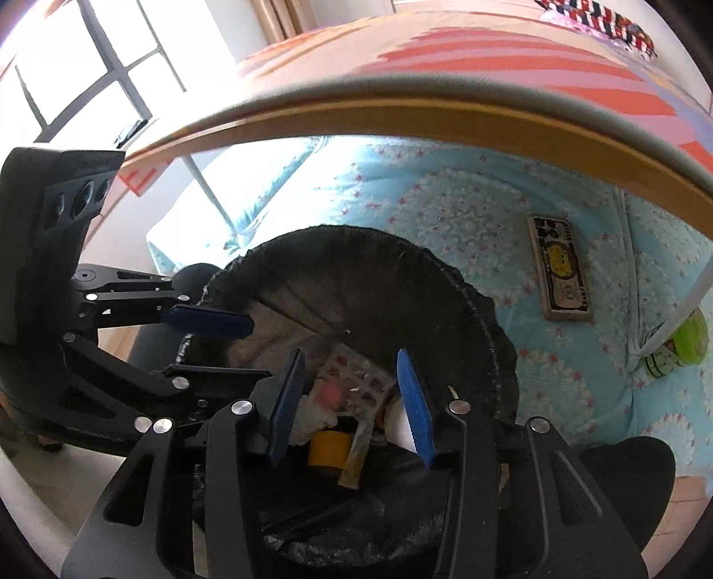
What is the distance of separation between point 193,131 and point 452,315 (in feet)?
0.614

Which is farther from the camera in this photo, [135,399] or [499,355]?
[499,355]

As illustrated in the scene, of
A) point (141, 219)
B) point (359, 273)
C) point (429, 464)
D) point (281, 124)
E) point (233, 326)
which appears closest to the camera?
point (429, 464)

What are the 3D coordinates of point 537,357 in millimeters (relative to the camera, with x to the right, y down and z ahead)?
(203, 75, 250)

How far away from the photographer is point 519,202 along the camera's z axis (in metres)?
0.337

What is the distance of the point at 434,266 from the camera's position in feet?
0.488

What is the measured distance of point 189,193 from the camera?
2.274 feet

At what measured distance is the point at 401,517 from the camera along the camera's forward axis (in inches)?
4.93

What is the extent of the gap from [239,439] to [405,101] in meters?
0.106

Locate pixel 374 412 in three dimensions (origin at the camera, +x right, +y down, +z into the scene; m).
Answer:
(0.018, 0.120, 0.251)

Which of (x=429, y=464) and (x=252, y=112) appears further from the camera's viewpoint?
(x=252, y=112)

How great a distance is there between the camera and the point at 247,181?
0.589 m

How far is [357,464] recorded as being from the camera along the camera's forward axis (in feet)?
0.760

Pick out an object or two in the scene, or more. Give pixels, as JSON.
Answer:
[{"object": "window", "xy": [89, 75]}]

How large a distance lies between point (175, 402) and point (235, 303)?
13.4cm

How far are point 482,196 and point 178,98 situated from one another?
1.951 metres

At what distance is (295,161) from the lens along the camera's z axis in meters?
0.578

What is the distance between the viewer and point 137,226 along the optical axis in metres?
1.068
